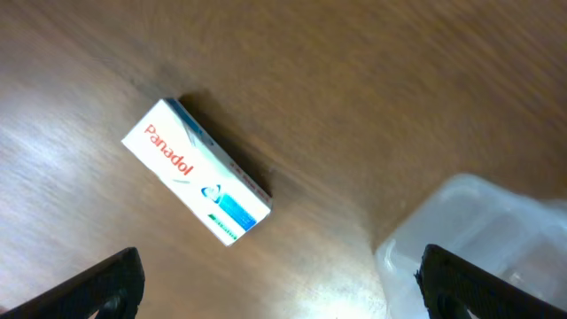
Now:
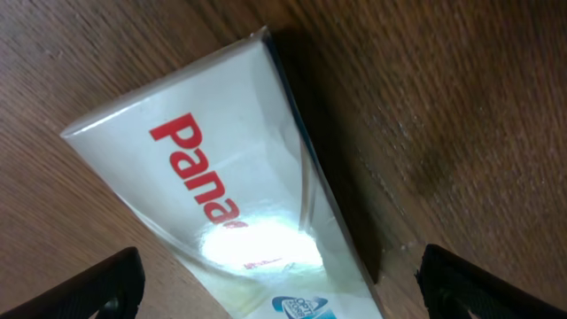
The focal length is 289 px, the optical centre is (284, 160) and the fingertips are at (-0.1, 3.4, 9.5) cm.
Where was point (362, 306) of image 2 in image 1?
[237, 185]
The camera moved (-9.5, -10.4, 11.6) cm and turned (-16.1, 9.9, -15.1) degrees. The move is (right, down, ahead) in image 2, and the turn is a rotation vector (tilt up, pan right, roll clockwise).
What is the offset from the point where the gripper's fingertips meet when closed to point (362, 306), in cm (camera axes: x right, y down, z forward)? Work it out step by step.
Same point in image 1: (237, 185)
Lens distortion: small
Corrected for the turn = (237, 185) rotated by (16.1, -9.9, 15.1) degrees = (188, 82)
Shift in y = 82 - 306 = -224 px
Pixels from centre = 82 - 160 = -78 px
Depth = (focal length · move down - pixels from centre · move ahead) / shift = (289 · (-10.4) - (-78) · 11.6) / (-224) = (-3005.6 - (-904.8)) / (-224) = -2100.8 / (-224) = 9.4 cm
Right of the camera = (x - centre x) · depth / focal length = (362 - 284) · 9.4 / 289 = 2.5 cm
Down from the camera = (y - centre y) · depth / focal length = (306 - 160) · 9.4 / 289 = 4.7 cm
From the fingertips = (right, down, depth) - fingertips = (2.5, 4.7, 9.4) - (-0.1, 3.4, 9.5) = (2.6, 1.3, -0.1) cm
If I closed now, would that point be between the fingertips? maybe
